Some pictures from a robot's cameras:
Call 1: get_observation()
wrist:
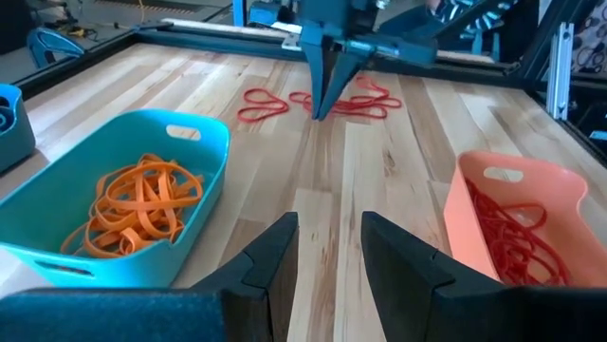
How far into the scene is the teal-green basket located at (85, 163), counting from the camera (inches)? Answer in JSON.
{"value_in": 9}
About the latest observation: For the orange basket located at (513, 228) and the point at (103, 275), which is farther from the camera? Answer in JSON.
{"value": "orange basket located at (513, 228)"}
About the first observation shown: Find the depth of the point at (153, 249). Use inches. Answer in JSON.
{"value_in": 7}
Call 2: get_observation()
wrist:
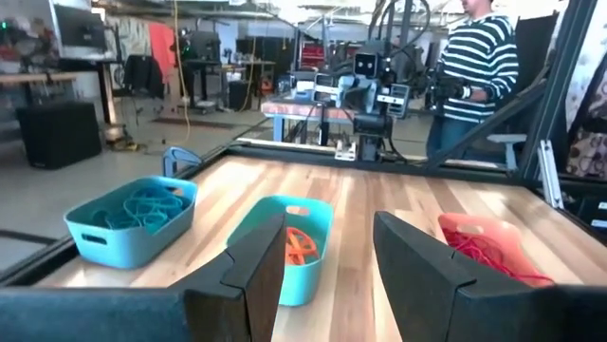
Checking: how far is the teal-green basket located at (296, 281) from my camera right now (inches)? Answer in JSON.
{"value_in": 12}
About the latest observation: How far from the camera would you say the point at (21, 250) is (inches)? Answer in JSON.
{"value_in": 69}
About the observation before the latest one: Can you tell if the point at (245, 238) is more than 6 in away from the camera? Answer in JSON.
{"value": true}
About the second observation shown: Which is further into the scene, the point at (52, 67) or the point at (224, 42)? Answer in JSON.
{"value": "point at (224, 42)"}
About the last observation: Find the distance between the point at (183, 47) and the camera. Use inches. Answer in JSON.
{"value_in": 189}
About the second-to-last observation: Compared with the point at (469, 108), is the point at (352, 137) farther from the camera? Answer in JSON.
{"value": false}
